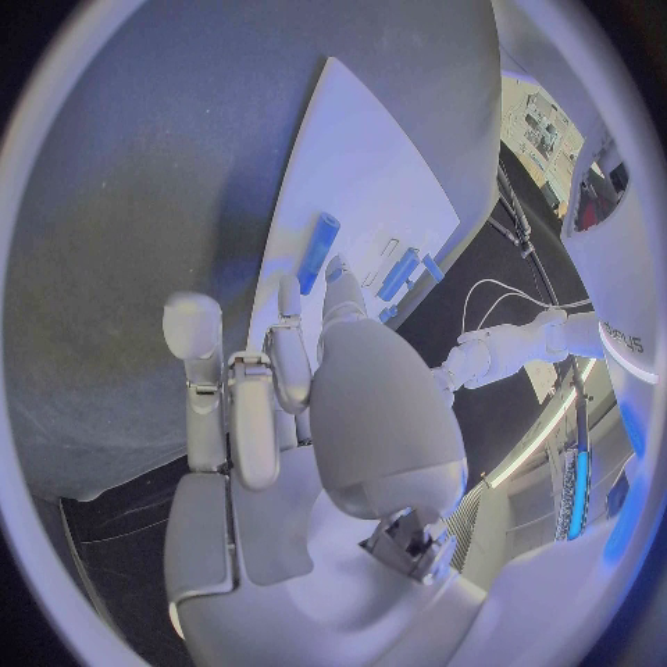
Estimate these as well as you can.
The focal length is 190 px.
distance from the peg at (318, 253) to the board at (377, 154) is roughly 2.6 inches
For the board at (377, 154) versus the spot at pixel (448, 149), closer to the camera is the board at (377, 154).
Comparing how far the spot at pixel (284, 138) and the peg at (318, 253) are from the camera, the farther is the peg at (318, 253).
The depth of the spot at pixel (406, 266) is 7.7 inches.
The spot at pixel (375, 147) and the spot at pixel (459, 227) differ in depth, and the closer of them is the spot at pixel (375, 147).
